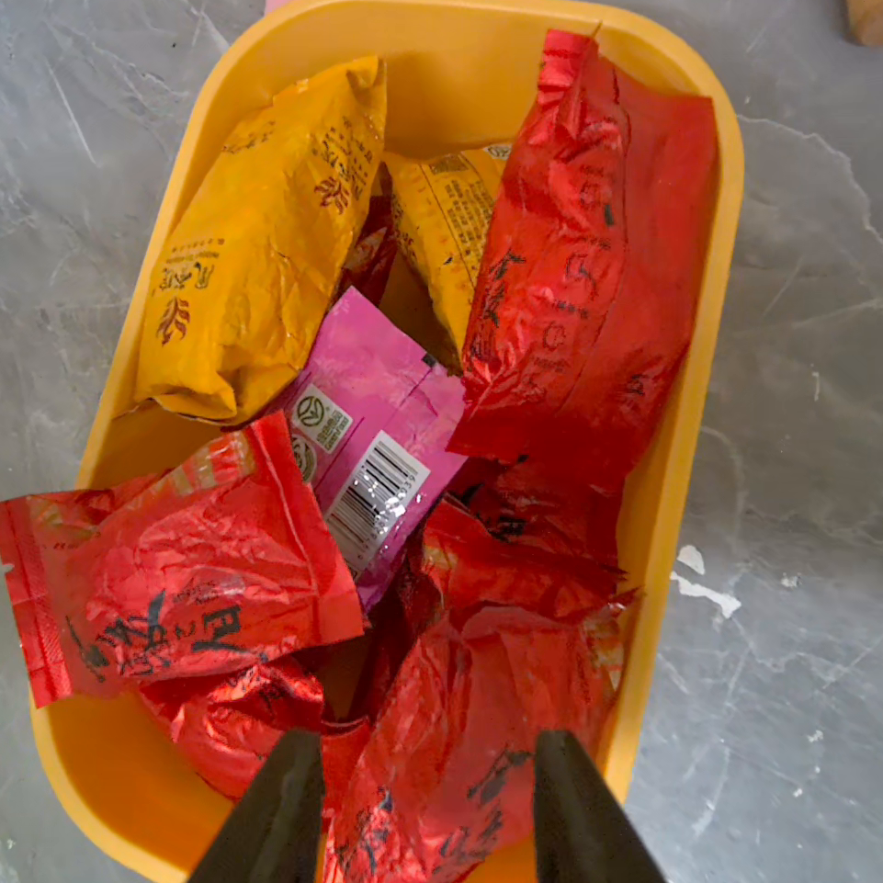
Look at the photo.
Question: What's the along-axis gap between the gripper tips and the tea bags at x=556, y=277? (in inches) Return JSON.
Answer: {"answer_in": 2.9}

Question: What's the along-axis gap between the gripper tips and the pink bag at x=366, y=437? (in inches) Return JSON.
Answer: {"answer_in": 3.2}

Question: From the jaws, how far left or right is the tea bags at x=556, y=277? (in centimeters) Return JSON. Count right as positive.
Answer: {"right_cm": 3.0}

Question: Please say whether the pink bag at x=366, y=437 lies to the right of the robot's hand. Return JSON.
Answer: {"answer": false}

